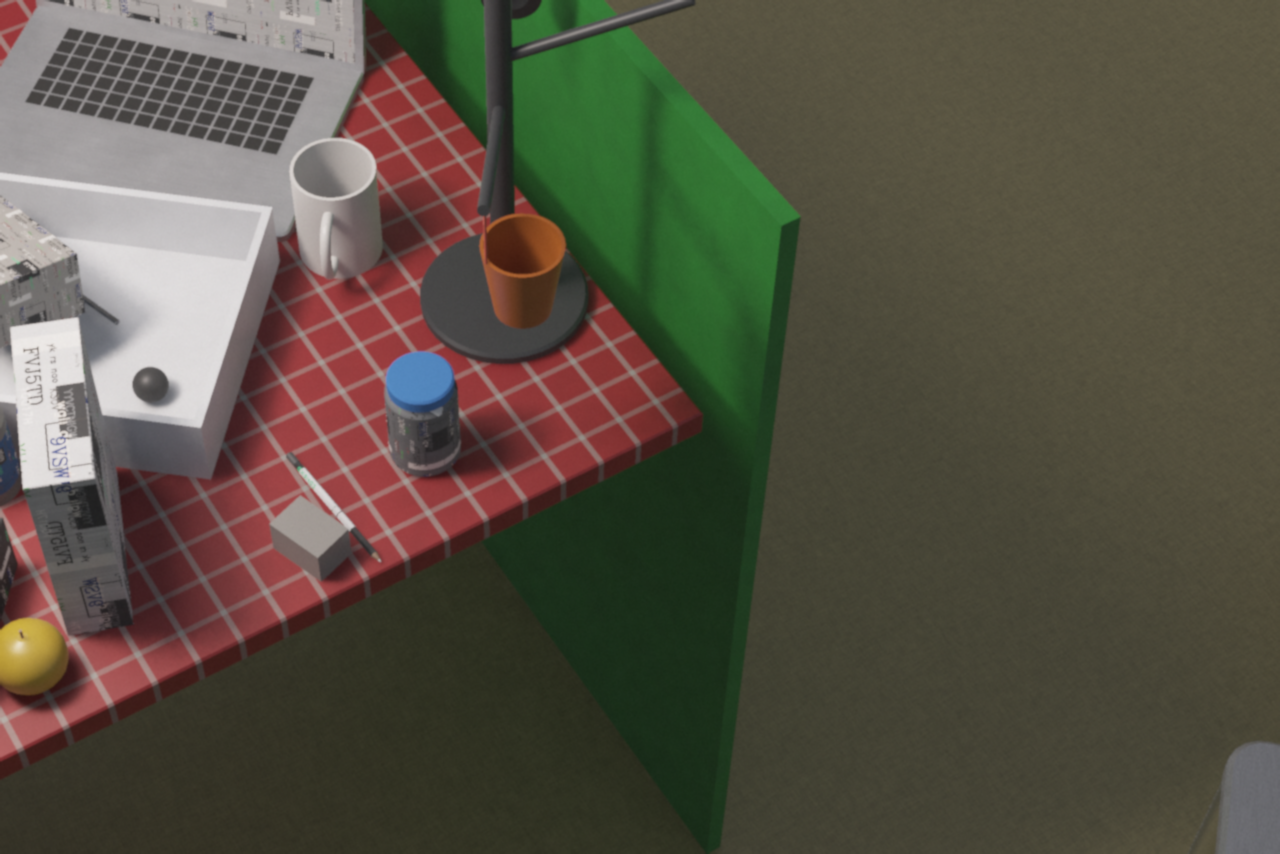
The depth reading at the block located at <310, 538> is 6.4 feet.
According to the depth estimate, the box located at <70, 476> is 5.8 feet from the camera.
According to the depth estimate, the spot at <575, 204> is 7.6 feet from the camera.
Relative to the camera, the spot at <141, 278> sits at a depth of 7.1 feet.
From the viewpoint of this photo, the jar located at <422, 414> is 6.5 feet away.
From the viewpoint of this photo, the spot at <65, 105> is 7.5 feet away.
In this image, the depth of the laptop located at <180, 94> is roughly 7.6 feet.
